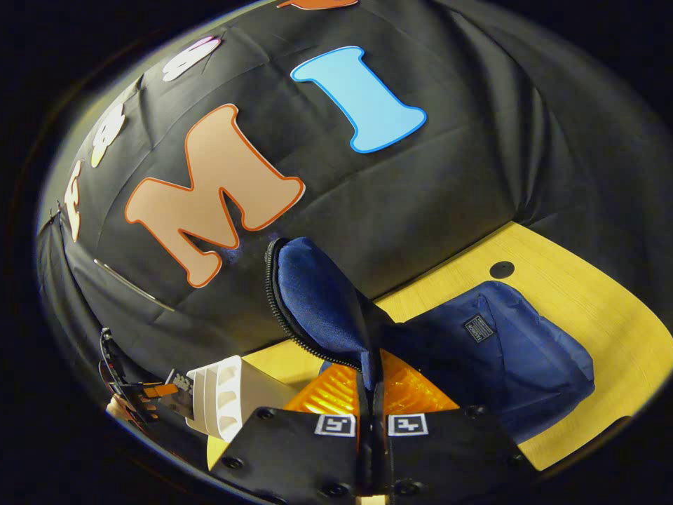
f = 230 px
Q: Order the point at column 338, row 316 and the point at column 449, row 345 by distance to the camera: which is closest?
A: the point at column 338, row 316
Q: What's the depth to the point at column 287, row 310 in cm?
A: around 11.3 centimetres
Q: Q: distance between the point at column 335, row 396 and the point at column 432, row 407 in cm?
A: around 4.4 centimetres
Q: Say which is nearer to the lens: the point at column 502, row 109 or the point at column 432, row 407.
A: the point at column 432, row 407
Q: What's the camera's distance to the point at column 322, row 139 in cm?
A: around 36.5 centimetres
Q: Checking: how far is the point at column 287, row 310 from the point at column 338, row 316 in cm?
A: around 2.7 centimetres
